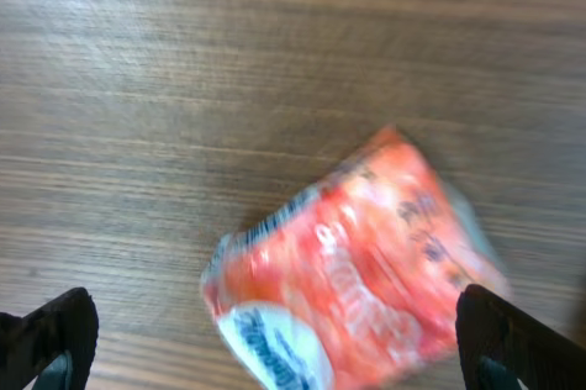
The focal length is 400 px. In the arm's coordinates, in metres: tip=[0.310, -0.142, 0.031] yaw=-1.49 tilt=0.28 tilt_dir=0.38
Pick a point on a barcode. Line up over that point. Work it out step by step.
Barcode: pixel (265, 225)
Spot straight below the gripper: (279, 282)
Error right in the picture ≈ -0.005 m
Error up in the picture ≈ 0.013 m
Picture right, in the arm's axes = (cos(yaw), sin(yaw)) = (cos(-1.49), sin(-1.49)) = (0.081, -0.997)
Picture up, in the arm's axes = (-sin(yaw), cos(yaw)) = (0.997, 0.081)
Move = error right × picture right + error up × picture up = -0.005 × (0.081, -0.997) + 0.013 × (0.997, 0.081) = (0.013, 0.006) m
Goal = tip + move = (0.310, -0.142) + (0.013, 0.006) = (0.323, -0.136) m
Length of the move = √(0.013² + 0.006²) = 0.014 m
Already lined up (within 0.02 m)? 0.014 < 0.02, so yes
